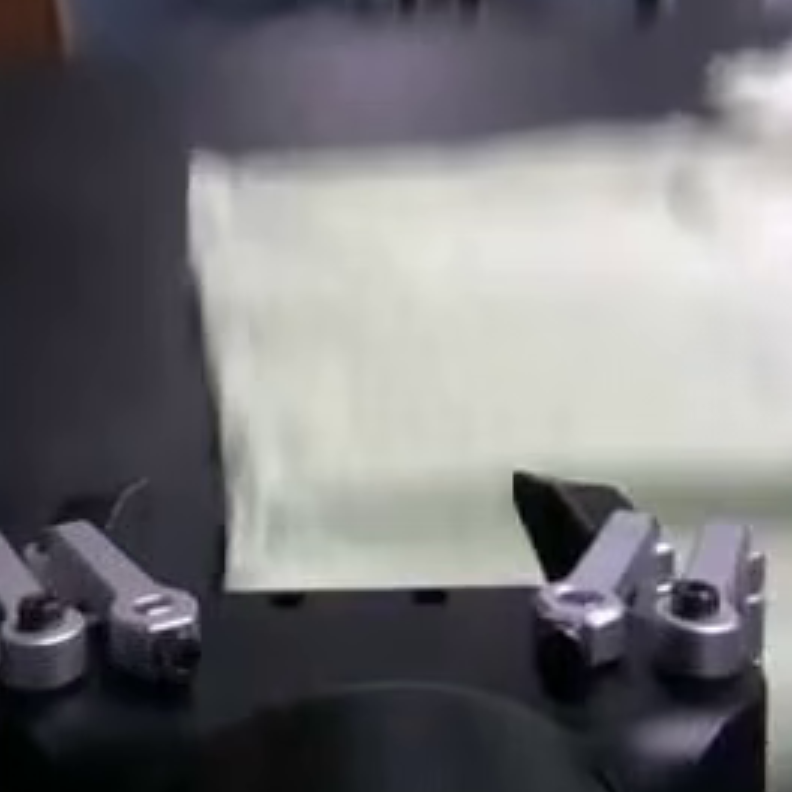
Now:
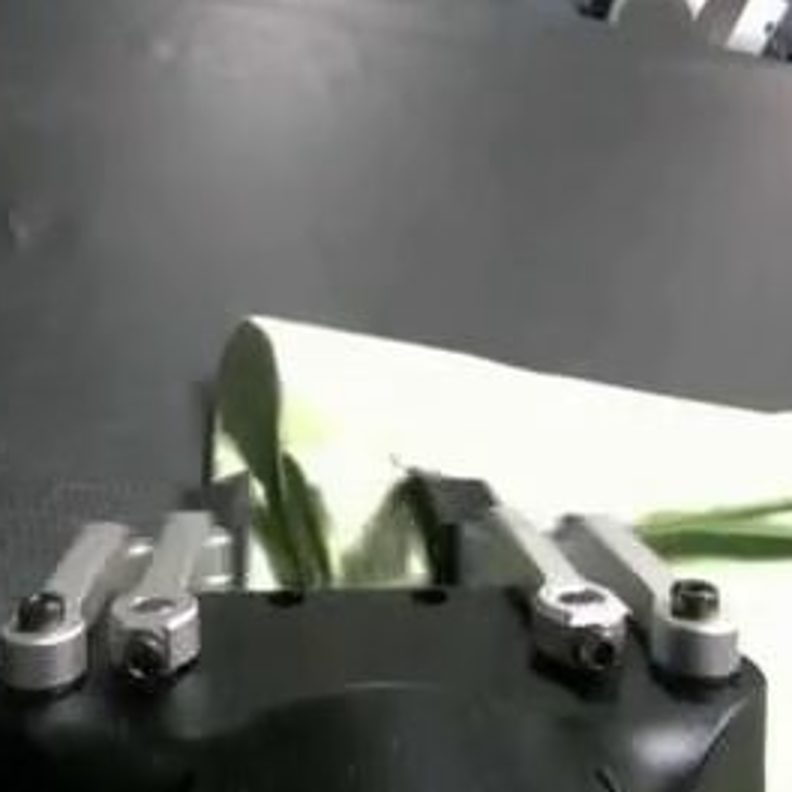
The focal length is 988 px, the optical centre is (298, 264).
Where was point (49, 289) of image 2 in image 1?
[126, 295]
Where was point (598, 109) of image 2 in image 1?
[520, 99]
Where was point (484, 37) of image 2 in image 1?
[430, 68]
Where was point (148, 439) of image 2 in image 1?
[192, 360]
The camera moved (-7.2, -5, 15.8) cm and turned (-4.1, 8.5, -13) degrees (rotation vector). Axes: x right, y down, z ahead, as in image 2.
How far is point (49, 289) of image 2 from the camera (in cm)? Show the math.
Match in image 1: (126, 295)
Lens distortion: small
With the camera's turn undone = (126, 295) rotated by (4.1, -8.5, 13) degrees = (-24, 166)
Shift in y = 166 - 289 = -123 px
Pixels from centre = 166 - 264 = -98 px
Depth = (focal length * move down - pixels from centre * move ahead) / shift = (988 * (-5) - (-98) * 15.8) / (-123) = (-4940 - (-1548.4)) / (-123) = -3391.6 / (-123) = 27.6 cm
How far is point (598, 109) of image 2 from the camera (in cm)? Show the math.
Match in image 1: (520, 99)
Lens distortion: small
With the camera's turn undone = (520, 99) rotated by (4.1, -8.5, 13) degrees = (412, 68)
Shift in x = 412 - 598 = -186 px
Pixels from centre = 412 - 298 = 114 px
Depth = (focal length * move right - pixels from centre * move ahead) / shift = (988 * (-7.2) - 114 * 15.8) / (-186) = (-7113.6 - 1801.2) / (-186) = -8914.8 / (-186) = 47.9 cm
